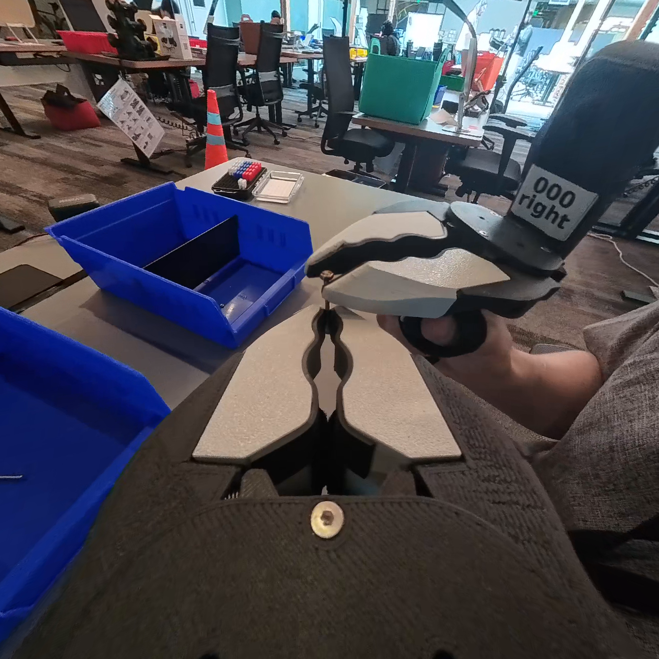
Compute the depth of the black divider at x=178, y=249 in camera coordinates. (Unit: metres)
Roughly 0.390 m from the viewpoint.
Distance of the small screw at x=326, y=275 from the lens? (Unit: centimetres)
About 11.8 cm.
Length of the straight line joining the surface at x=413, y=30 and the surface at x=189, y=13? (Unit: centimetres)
Looks like 377.8 cm.
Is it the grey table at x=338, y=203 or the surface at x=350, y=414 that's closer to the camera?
The surface at x=350, y=414 is the nearer one.
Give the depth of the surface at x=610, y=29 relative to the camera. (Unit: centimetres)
Estimated at 399.3 cm.
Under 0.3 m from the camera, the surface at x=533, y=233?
Yes
